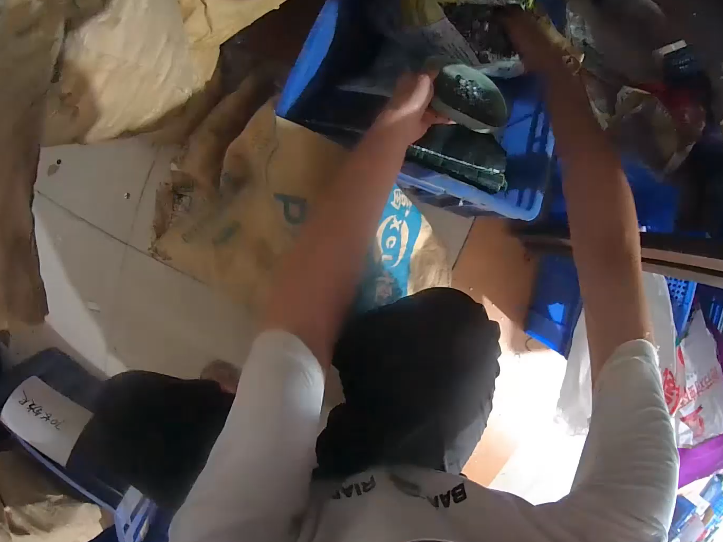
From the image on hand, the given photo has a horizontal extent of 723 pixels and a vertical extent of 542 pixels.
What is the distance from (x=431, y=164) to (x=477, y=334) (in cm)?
26.0

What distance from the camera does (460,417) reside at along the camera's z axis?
310 mm

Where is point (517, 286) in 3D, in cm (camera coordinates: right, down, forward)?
(36.6, 3.5, 70.7)

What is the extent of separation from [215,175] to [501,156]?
474mm

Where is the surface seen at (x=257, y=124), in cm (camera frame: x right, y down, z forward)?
(-14.8, -20.8, 41.3)

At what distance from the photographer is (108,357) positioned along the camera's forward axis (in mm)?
616

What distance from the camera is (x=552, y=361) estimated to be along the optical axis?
1079mm

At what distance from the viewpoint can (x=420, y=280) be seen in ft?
1.809

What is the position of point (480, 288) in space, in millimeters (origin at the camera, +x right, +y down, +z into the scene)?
(270, 38, 707)

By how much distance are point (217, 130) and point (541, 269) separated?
762 millimetres

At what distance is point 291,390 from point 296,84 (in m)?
0.383

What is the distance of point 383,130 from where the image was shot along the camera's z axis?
1.193 feet

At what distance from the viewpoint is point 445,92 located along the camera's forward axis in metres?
0.440

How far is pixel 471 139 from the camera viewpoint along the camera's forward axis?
0.443 m

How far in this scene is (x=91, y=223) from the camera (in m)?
0.617

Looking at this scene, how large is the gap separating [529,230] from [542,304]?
191mm

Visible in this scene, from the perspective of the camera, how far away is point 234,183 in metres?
0.517
